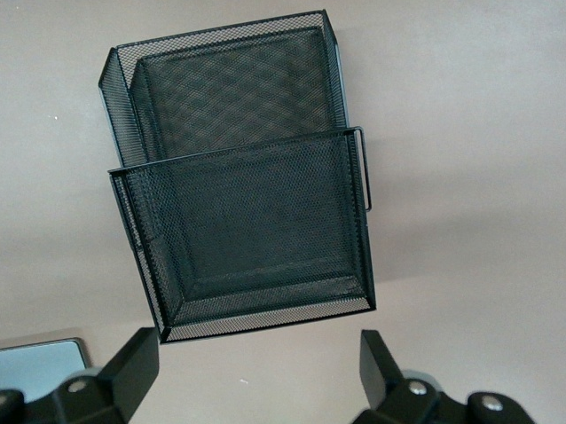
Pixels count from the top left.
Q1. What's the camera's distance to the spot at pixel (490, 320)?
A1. roughly 54.3 cm

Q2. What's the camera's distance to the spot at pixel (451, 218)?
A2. roughly 50.4 cm

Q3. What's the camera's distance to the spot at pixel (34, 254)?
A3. roughly 51.6 cm

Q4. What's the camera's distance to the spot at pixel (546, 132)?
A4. roughly 47.4 cm

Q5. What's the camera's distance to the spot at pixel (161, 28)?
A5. roughly 44.6 cm

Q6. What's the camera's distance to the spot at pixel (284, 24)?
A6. roughly 40.0 cm

